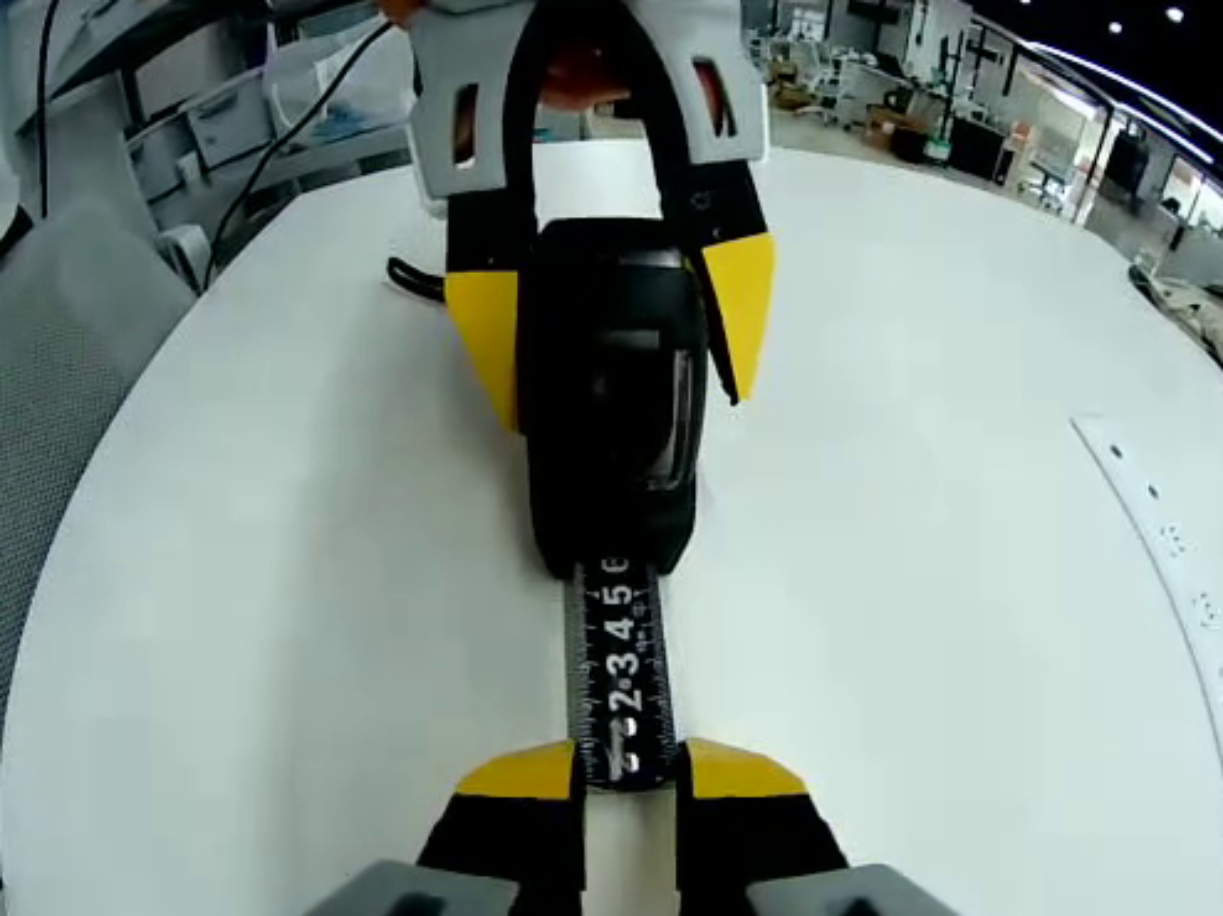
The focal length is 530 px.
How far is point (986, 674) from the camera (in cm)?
13.6
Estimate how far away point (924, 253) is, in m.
0.325
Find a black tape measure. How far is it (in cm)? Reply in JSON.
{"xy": [622, 726], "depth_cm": 11.7}
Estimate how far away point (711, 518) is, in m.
0.172
